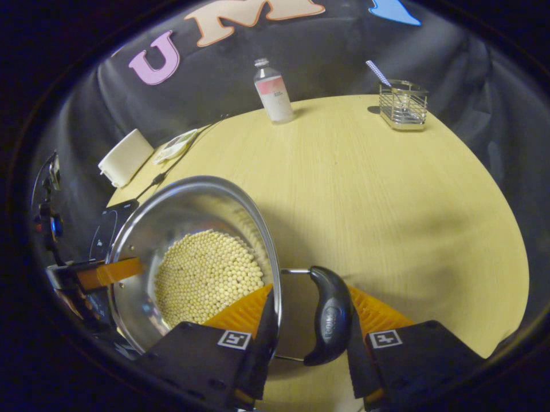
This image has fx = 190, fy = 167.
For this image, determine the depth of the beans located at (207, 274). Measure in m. 0.201 meters
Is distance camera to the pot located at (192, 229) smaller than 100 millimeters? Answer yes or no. No
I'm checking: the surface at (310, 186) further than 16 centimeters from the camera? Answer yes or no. Yes
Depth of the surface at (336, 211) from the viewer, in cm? 20.9 centimeters
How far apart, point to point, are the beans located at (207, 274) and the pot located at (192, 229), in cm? 7.7 centimeters
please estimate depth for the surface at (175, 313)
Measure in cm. 17.8 centimeters
